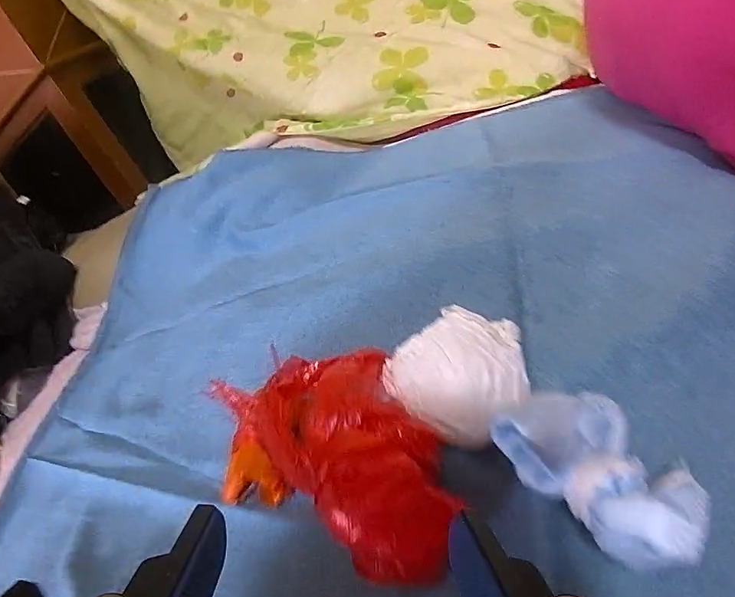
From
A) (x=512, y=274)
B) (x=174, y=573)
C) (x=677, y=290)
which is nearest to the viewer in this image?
(x=174, y=573)

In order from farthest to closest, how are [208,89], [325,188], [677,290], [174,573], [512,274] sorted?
[208,89], [325,188], [512,274], [677,290], [174,573]

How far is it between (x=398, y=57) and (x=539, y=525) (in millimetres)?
717

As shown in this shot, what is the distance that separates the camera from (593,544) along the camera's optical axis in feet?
0.442

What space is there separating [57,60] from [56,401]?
0.737 meters

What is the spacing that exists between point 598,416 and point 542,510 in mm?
42

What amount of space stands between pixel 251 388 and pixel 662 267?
268 millimetres

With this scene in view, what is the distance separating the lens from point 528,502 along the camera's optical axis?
159 millimetres

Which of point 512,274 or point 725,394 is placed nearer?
point 725,394

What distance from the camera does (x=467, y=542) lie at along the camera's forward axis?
0.319 feet

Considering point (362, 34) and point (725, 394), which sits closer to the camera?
point (725, 394)

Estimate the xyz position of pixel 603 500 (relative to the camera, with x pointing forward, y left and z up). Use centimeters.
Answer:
(12.6, -7.7, -6.0)

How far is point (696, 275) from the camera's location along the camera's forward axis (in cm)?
20.9

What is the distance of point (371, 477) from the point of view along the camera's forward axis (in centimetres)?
14.7

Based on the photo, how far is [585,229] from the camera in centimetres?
27.8

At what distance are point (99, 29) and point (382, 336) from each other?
1.028 meters

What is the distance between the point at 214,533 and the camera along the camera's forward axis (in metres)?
0.098

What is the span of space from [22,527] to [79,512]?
0.340ft

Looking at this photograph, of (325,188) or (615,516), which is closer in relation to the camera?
(615,516)

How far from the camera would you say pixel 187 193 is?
0.604 meters

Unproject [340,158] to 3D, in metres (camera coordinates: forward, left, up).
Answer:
(0.609, 0.033, 0.188)

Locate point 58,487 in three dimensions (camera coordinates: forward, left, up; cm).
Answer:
(32.0, 27.0, -15.4)

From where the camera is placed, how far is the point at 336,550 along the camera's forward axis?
18.2 centimetres
